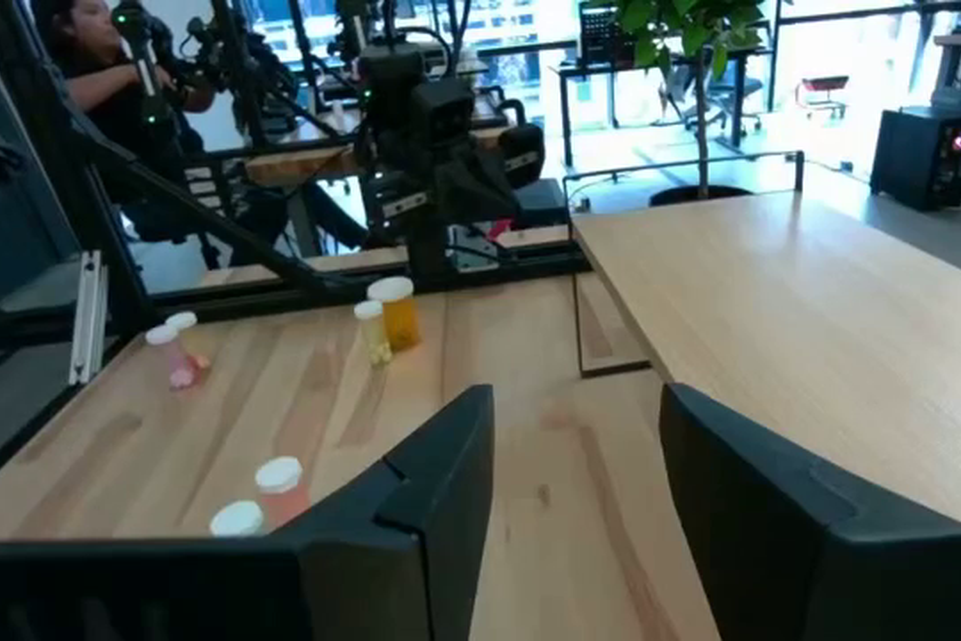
Operator: Suppose the picture is shown in a mirror. Does the pink bottle near (283, 501) then appear on the left?
Robot: no
Operator: Suppose a hand presses on the camera-view left side of the white cap near (237, 522) and shoves it sideways; will the white cap near (237, 522) go away from the gripper or toward the gripper?
Robot: toward the gripper
Operator: If the pink bottle near (283, 501) were slid left in the camera's view with the gripper held still, would the two get closer?
Robot: no
Operator: Which image direction, right or left, takes a centred tool toward the white cap near (237, 522)?
Robot: left
